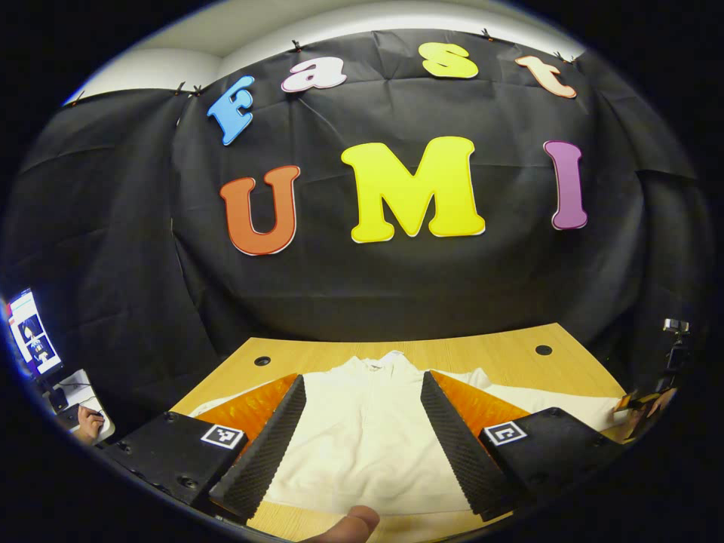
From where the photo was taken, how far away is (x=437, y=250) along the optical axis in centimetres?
57.4

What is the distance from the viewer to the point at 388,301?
646mm

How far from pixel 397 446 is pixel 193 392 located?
54.5cm

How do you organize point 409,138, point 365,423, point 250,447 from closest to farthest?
point 250,447, point 365,423, point 409,138

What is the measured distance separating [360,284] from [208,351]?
74.6 centimetres

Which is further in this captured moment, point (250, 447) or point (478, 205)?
point (478, 205)

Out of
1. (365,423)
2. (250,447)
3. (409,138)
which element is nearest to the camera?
(250,447)

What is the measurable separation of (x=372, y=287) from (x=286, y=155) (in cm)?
51.0

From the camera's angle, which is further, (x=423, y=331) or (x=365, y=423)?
(x=423, y=331)

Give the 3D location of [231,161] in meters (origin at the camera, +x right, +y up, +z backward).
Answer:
(-0.443, 0.430, -0.654)

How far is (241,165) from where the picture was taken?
652 mm

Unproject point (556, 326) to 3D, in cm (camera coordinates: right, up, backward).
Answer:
(61.3, -19.2, -55.6)

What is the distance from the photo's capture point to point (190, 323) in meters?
0.761

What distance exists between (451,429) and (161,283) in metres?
0.988

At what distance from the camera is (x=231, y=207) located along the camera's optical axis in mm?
686

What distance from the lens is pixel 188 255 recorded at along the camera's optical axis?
28.82 inches

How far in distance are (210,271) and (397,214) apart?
668 mm

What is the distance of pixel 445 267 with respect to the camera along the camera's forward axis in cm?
58.3

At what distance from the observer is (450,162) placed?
1.669ft

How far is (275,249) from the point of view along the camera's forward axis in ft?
2.247

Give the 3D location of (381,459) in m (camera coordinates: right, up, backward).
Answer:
(0.029, -0.349, -0.278)

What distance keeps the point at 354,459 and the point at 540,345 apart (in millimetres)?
563
